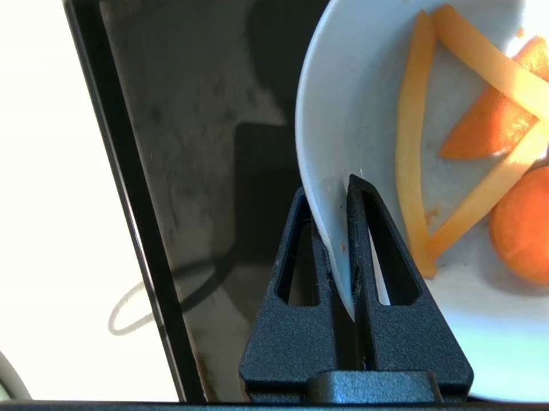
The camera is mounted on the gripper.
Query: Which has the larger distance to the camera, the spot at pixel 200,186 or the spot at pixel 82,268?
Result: The spot at pixel 82,268, I'd say.
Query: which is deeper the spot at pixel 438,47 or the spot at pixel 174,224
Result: the spot at pixel 174,224
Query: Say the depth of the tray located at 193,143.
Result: Approximately 17.1 cm.
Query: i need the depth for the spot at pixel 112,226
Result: 20.8 cm.
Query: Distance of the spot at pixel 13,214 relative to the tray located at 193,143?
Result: About 13.4 cm.
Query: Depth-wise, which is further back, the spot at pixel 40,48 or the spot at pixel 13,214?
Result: The spot at pixel 13,214 is further.
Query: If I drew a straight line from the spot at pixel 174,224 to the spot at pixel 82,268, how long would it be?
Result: Roughly 7.8 cm.
